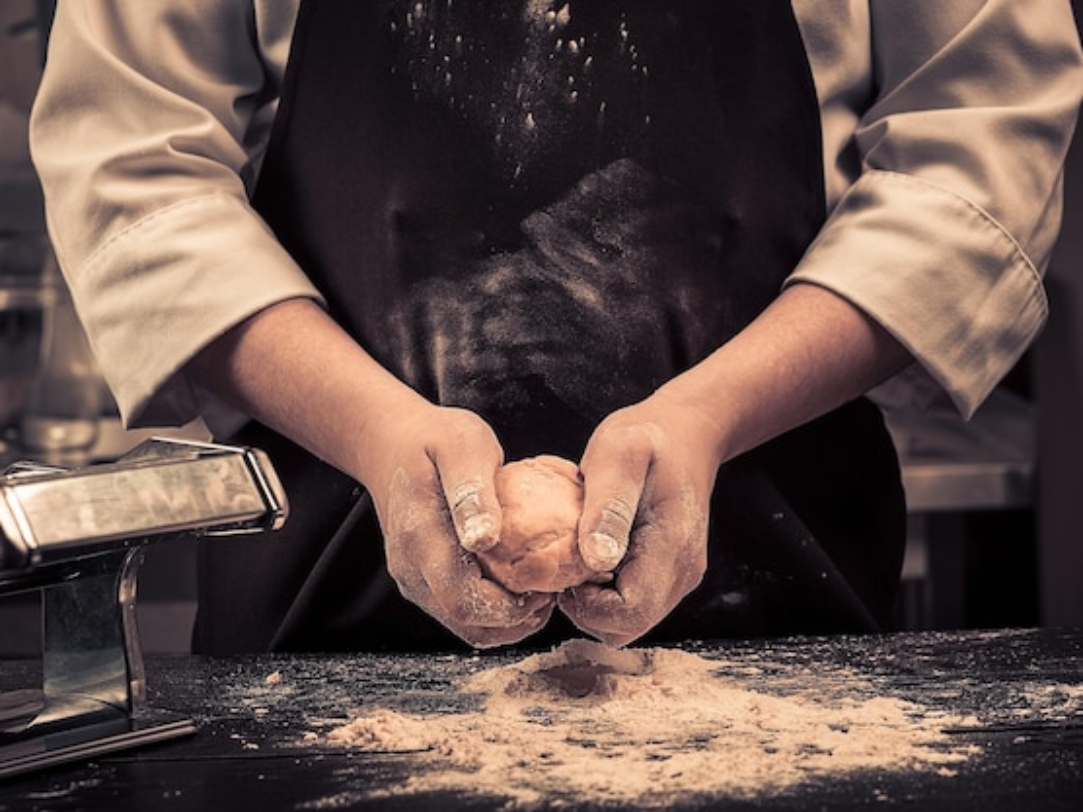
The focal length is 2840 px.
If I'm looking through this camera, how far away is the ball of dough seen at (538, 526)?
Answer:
66.3 inches
